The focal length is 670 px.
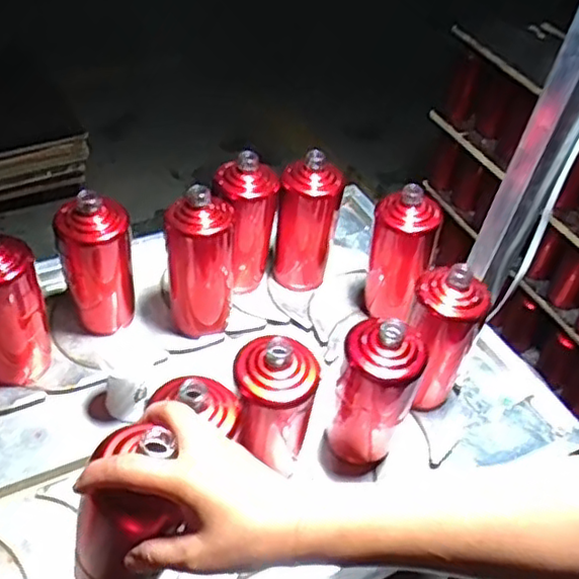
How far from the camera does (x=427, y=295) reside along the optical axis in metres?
0.726

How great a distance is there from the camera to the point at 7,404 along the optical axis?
766mm

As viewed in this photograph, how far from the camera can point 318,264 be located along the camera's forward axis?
0.960m

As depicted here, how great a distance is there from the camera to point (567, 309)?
1579mm

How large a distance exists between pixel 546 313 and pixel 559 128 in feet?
3.107

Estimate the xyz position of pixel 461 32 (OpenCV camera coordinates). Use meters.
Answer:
(0.419, -0.627, 1.643)

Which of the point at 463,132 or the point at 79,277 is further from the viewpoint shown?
the point at 463,132

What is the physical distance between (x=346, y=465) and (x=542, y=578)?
404 mm

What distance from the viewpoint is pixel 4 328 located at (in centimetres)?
74.6

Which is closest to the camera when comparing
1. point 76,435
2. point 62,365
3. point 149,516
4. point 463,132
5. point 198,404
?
point 149,516

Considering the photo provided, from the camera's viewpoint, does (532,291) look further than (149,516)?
Yes

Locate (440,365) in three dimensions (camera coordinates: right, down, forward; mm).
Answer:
(200, 101, 885)

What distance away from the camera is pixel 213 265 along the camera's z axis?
0.875 metres

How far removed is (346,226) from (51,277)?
46.6 cm

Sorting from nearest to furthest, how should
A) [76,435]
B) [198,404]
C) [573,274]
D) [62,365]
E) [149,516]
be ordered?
[149,516]
[198,404]
[76,435]
[62,365]
[573,274]

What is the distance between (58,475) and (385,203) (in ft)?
1.635

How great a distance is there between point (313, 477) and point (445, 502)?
0.515ft

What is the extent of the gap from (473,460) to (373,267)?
29.3 centimetres

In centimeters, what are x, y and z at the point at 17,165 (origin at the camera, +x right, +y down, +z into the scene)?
(-84.3, -38.5, 206.3)

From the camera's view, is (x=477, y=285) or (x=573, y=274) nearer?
(x=477, y=285)

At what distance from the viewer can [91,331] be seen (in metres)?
0.866

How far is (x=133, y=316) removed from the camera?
878 mm

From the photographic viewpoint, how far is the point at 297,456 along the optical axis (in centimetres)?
74.8
